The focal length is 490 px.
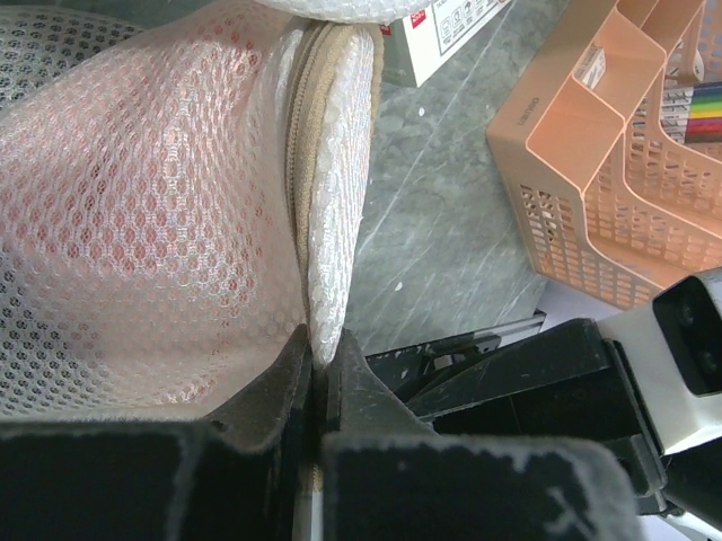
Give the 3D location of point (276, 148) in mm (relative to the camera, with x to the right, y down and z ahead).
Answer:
(-23, -33, 131)

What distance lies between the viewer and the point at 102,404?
166 mm

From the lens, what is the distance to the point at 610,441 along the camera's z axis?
19.3cm

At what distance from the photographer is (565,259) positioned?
60.5 centimetres

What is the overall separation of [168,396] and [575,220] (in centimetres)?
45.3

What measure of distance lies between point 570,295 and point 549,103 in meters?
0.46

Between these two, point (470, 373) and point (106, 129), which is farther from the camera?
point (470, 373)

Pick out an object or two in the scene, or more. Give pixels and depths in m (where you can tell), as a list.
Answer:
- beige zipper (299, 135): 0.125 m
- mesh (121, 192)

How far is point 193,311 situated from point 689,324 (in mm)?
182

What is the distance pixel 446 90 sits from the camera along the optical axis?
1.267 ft

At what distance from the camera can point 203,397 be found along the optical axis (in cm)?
16.4

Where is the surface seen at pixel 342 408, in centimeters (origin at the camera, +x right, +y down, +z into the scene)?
(-0.3, 2.3, 8.1)

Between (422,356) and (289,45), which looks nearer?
(289,45)

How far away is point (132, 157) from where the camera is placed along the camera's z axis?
14.4cm

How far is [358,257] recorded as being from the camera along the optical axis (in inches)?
15.43

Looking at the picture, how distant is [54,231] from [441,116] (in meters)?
0.32

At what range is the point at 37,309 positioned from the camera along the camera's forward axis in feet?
0.49

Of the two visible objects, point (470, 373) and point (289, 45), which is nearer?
point (289, 45)
